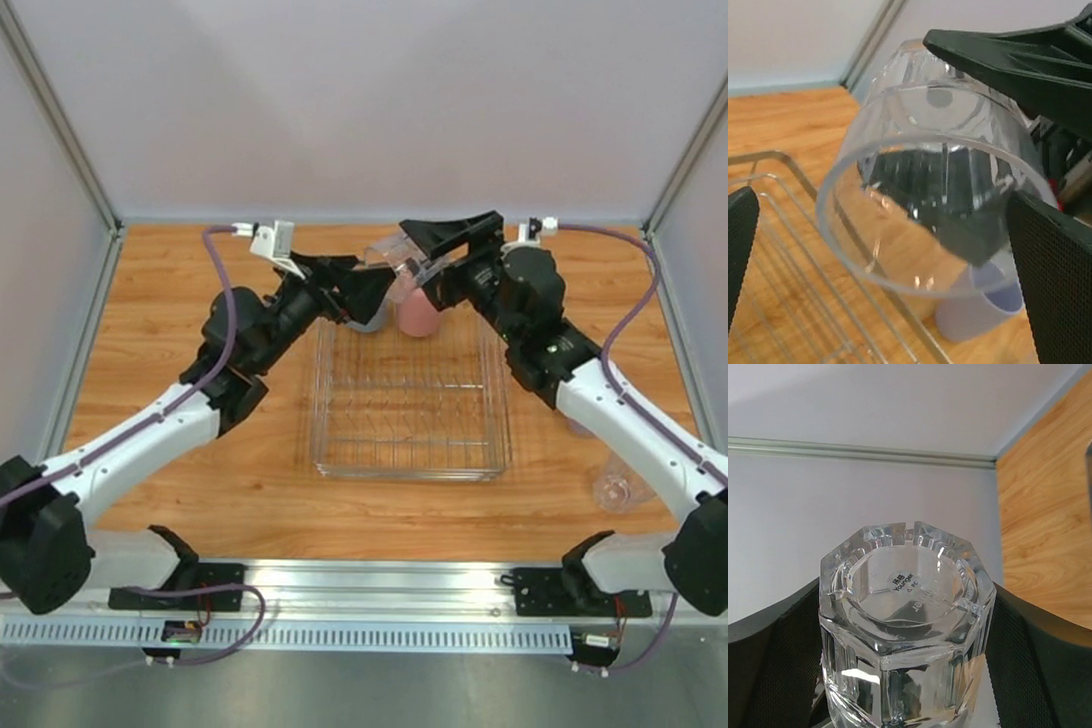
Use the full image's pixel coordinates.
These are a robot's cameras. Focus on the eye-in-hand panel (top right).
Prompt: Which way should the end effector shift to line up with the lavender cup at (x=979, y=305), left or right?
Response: right

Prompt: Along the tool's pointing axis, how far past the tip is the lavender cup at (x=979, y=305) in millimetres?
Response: 110 mm

